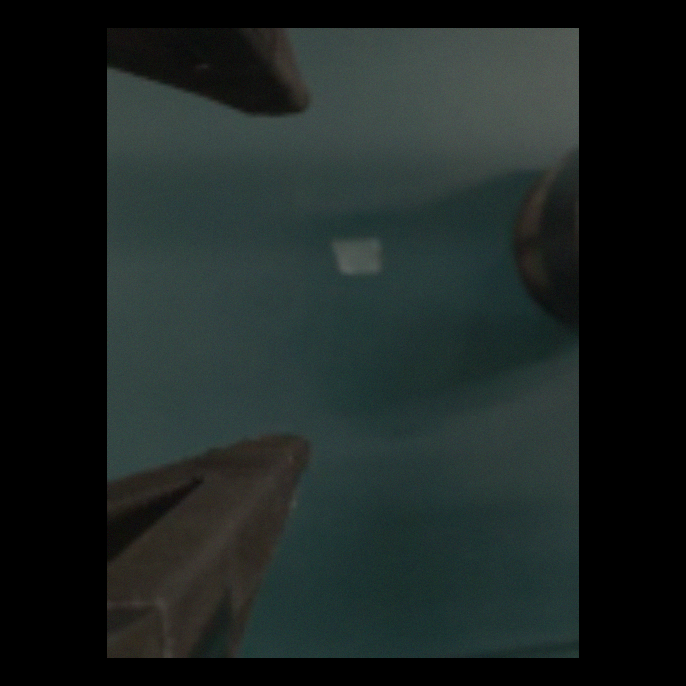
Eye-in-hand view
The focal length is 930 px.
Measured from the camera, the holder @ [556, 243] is 12.0in away.
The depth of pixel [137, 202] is 12.6in.
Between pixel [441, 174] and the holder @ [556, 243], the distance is 2.3in.
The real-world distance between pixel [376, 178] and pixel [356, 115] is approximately 1.0in.
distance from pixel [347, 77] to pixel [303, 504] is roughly 6.1in
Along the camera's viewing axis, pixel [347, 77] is 13.1in out.
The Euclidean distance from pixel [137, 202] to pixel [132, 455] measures 3.5in.
